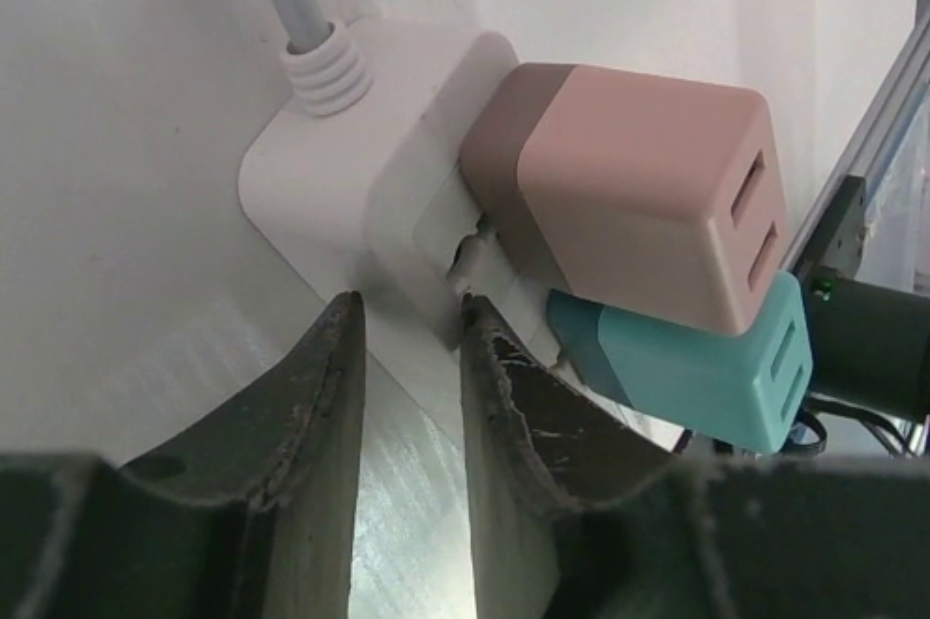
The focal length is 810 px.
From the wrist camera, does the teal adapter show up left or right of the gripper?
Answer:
right
